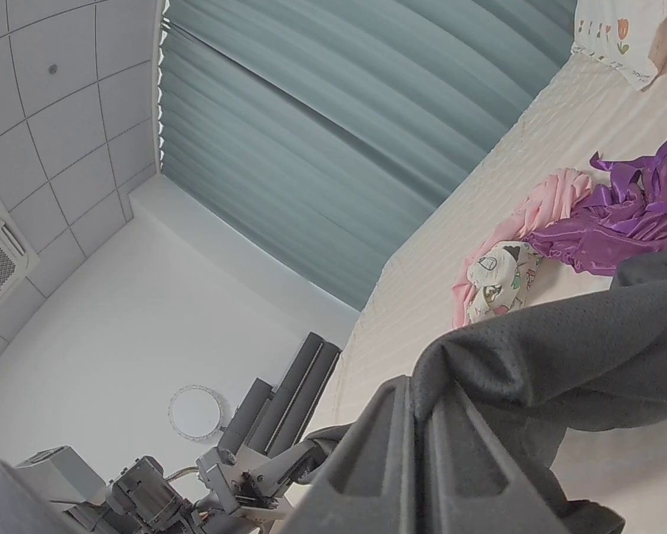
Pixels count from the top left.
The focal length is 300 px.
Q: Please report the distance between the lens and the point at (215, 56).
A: 188.8 cm
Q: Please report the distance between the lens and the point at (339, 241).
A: 264.8 cm
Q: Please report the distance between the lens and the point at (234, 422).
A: 251.7 cm
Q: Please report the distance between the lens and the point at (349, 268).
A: 285.6 cm
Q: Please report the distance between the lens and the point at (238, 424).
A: 251.3 cm
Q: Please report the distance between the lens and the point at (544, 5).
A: 83.8 cm
